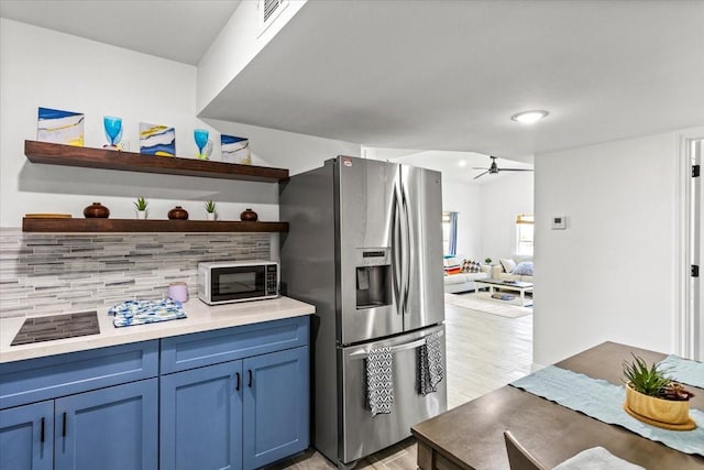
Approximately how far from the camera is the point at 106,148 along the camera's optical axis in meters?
1.98

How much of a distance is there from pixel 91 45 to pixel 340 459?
280 cm

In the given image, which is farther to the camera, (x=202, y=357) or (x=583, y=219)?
(x=583, y=219)

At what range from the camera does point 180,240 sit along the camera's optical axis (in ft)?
7.80

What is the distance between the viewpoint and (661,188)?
9.20 feet

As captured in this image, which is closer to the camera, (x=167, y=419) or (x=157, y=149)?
(x=167, y=419)

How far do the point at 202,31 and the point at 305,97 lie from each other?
65cm

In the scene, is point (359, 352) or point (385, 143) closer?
point (359, 352)

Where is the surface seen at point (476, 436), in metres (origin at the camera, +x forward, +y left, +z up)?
(1.04, -0.36, -0.57)

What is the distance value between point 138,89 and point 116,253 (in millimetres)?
1012

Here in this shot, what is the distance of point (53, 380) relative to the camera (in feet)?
4.83

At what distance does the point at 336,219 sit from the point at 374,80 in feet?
2.57

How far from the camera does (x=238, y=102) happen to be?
2199 millimetres

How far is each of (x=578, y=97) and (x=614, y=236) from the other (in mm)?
1569

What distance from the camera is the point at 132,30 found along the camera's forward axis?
2.01m

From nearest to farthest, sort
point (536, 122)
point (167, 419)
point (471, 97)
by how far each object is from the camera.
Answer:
point (167, 419)
point (471, 97)
point (536, 122)

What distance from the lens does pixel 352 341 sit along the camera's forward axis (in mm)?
2152

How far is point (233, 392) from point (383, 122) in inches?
77.1

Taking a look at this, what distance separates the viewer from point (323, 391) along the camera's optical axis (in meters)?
2.25

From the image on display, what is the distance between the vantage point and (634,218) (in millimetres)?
2953

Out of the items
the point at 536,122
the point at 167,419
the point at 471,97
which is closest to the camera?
the point at 167,419

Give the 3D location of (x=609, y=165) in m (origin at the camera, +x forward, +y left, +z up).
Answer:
(3.09, -2.18, 0.59)

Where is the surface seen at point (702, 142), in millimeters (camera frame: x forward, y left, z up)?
(2801, -2684, 708)
